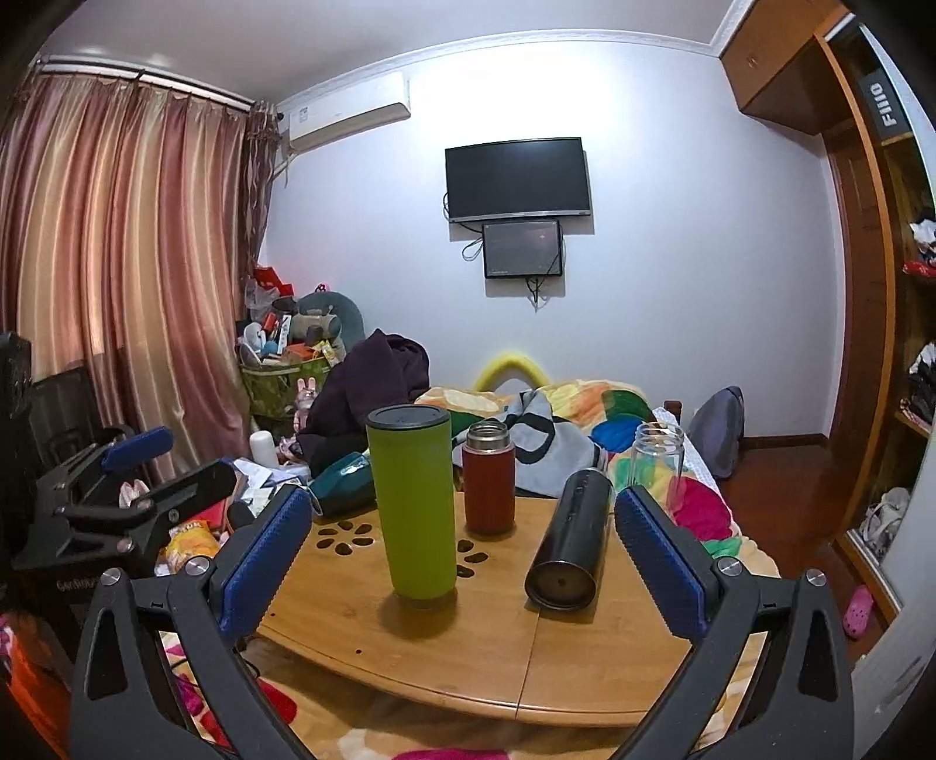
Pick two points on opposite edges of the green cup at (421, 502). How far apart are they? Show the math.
Real size ≈ 6.0 cm
Endpoints: (377, 505), (453, 501)
Size in the image = sqrt((453 - 377)^2 + (505 - 501)^2) = 76 px
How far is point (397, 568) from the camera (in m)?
0.281
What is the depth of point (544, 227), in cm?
166.6
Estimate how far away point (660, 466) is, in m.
0.365
